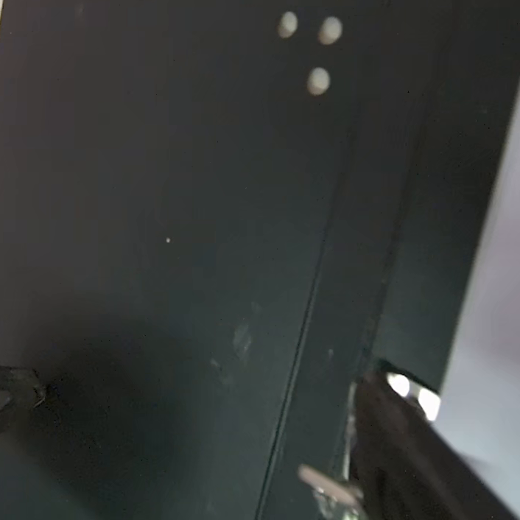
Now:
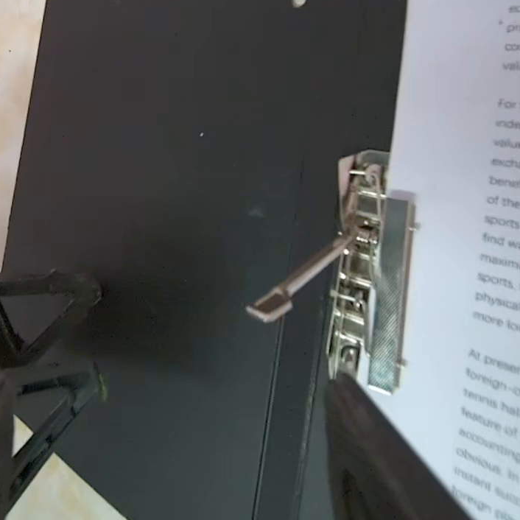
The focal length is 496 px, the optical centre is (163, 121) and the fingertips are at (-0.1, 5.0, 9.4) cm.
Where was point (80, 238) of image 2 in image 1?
[27, 312]
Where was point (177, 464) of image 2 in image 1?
out of view
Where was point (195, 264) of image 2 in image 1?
[149, 410]
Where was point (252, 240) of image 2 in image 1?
[221, 414]
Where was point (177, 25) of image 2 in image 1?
[150, 70]
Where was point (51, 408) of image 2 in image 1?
out of view
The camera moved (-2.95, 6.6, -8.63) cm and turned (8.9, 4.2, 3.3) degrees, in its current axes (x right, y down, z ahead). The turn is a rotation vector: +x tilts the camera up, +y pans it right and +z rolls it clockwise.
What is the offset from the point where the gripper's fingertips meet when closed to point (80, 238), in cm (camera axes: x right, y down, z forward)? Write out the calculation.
Match in image 1: (27, 312)
Lens distortion: small
Without the rotation = (27, 312) rotated by (-8.9, -4.2, -3.3) degrees = (-11, 423)
Shift in y = 423 - 238 = 185 px
Pixels from centre = 423 - 121 = 302 px
Depth = (focal length · move down - pixels from centre · move ahead) / shift = (496 · 6.6 - 302 · (-8.63)) / 185 = (3273.6 - (-2606.26)) / 185 = 5879.86 / 185 = 31.8 cm
Right of the camera ≈ -5.3 cm
Down from the camera ≈ 7.0 cm
Offset = (right, down, depth) - fingertips = (-5.3, 7.0, 31.8) - (-0.1, 5.0, 9.4) = (-5.2, 2.0, 22.4) cm
Between the fingers? no
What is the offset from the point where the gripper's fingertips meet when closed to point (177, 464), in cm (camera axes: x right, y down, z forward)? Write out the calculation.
Match in image 1: out of view, so can't triangulate
Depth ≈ 25.1 cm
Right of the camera ≈ 0.7 cm
Down from the camera ≈ 16.3 cm
Offset = (right, down, depth) - fingertips = (0.7, 16.3, 25.1) - (-0.1, 5.0, 9.4) = (0.8, 11.3, 15.7) cm
Between the fingers? no
